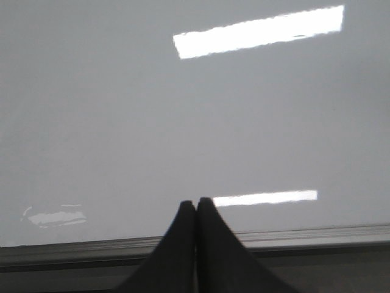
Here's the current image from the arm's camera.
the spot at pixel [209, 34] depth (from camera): 0.371 m.
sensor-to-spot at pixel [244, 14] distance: 0.368 m.
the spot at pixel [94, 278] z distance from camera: 0.359 m.
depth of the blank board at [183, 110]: 0.357 m.
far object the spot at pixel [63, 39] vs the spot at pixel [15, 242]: The spot at pixel [63, 39].
